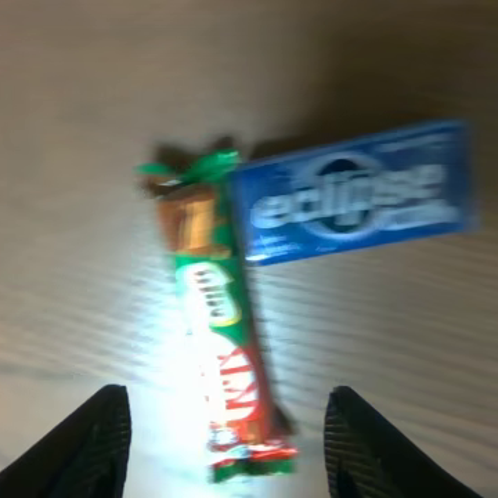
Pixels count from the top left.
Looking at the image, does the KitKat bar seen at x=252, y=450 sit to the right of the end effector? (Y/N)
Y

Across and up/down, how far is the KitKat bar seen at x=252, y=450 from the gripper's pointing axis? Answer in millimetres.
right 13 millimetres, down 90 millimetres

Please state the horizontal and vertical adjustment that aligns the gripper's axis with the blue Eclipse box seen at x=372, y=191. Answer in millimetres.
right 52 millimetres, up 22 millimetres

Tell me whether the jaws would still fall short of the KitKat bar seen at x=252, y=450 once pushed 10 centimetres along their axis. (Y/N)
N

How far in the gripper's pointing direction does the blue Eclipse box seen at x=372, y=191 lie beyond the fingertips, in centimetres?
about 7.6 centimetres

